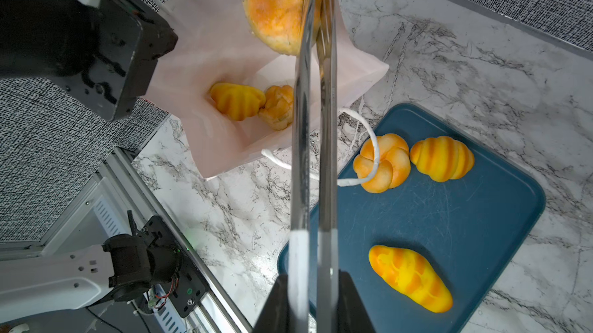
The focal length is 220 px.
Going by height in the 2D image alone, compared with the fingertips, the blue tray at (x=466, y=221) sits higher.
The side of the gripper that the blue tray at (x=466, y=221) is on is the right.
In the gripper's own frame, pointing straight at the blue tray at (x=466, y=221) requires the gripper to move down.
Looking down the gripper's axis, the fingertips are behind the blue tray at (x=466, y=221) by 22.1cm.
